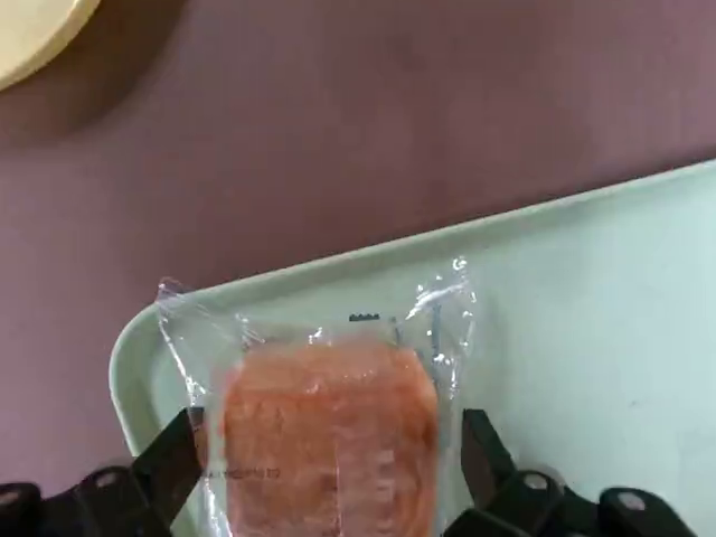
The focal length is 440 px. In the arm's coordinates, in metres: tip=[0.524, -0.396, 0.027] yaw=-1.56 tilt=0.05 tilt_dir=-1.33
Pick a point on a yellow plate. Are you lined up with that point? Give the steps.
Yellow plate: at (38, 28)
Spot straight below the gripper: (336, 415)
Error right in the image: about -0.107 m
Error up in the image: about 0.138 m
Image right, in the arm's axes = (cos(yaw), sin(yaw)) = (cos(-1.56), sin(-1.56)) = (0.011, -1.000)
Image up, in the arm's axes = (-sin(yaw), cos(yaw)) = (1.000, 0.011)
Move = error right * image right + error up * image up = -0.107 * (0.011, -1.000) + 0.138 * (1.000, 0.011) = (0.137, 0.109) m
New position = tip + move = (0.524, -0.396) + (0.137, 0.109) = (0.661, -0.287) m
Length of the move = sqrt(0.137^2 + 0.109^2) = 0.175 m
Lined up (within 0.02 m)? 0.175 >= 0.02, so no
